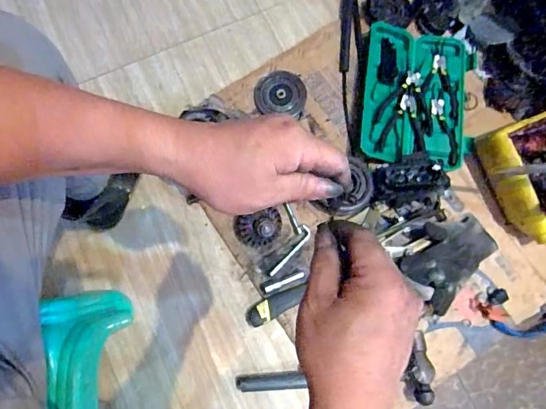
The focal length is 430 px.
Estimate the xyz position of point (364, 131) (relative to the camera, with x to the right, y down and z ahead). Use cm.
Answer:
(17.7, -14.1, 84.7)

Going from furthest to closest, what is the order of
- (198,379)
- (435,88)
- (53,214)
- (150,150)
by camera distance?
1. (435,88)
2. (198,379)
3. (53,214)
4. (150,150)

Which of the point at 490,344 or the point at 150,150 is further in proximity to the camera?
the point at 490,344

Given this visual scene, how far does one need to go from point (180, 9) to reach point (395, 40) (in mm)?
463

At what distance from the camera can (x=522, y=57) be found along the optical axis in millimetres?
898

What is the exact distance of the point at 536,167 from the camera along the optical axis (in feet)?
2.25

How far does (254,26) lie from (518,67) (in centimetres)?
55.3

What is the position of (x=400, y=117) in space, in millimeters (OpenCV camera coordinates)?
(252, -172, 866)

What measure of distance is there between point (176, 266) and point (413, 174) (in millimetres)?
468

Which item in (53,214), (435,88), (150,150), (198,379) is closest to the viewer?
(150,150)

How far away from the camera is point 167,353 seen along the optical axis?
0.78 metres

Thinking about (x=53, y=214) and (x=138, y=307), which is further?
(x=138, y=307)

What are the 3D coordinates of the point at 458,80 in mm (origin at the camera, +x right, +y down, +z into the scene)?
(384, -257, 911)

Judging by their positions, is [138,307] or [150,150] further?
[138,307]

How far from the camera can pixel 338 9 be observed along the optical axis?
3.162 feet

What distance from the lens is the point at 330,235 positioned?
301 millimetres

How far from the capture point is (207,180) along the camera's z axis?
11.17 inches

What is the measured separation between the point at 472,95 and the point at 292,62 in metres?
0.38

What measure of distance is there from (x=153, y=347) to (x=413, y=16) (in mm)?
862

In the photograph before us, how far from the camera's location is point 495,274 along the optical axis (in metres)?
0.84

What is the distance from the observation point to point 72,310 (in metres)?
0.62

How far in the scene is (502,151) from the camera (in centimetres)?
79.3

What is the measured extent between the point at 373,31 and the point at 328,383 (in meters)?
0.81
